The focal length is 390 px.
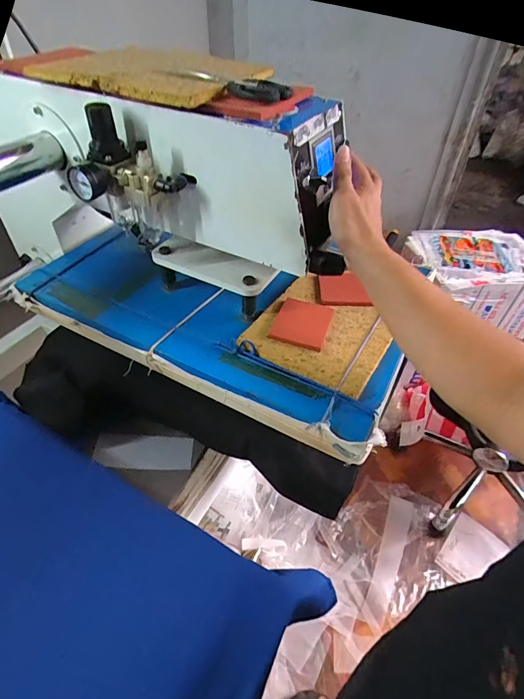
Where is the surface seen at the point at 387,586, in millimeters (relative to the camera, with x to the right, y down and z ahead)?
(403, 759, 1243)

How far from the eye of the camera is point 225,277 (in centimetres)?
54.9

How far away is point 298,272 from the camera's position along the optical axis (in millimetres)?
491

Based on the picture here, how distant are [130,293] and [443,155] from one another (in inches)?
46.72

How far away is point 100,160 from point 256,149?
19.8 cm

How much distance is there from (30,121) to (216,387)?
0.460 metres

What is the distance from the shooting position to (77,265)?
0.661 meters

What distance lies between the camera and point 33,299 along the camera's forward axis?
63.2 cm

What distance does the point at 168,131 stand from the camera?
1.463ft

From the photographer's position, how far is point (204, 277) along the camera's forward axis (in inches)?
22.17

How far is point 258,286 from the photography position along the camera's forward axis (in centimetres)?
53.7

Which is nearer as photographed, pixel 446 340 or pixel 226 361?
pixel 446 340

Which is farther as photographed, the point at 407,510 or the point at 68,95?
the point at 407,510

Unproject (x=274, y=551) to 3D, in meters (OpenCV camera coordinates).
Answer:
(0.033, 0.523, 1.005)

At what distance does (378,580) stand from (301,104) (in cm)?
134.1

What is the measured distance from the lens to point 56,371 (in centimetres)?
65.1

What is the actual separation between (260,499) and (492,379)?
79.4cm

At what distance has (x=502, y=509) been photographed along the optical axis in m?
1.484

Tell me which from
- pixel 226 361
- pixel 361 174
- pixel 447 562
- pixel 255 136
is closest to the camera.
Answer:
pixel 255 136

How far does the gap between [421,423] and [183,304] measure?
119.8cm

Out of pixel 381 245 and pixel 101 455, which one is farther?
pixel 101 455

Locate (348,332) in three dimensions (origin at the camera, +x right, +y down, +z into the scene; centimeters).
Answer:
(12.5, -2.5, 56.4)

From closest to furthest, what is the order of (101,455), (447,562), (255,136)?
(255,136)
(101,455)
(447,562)
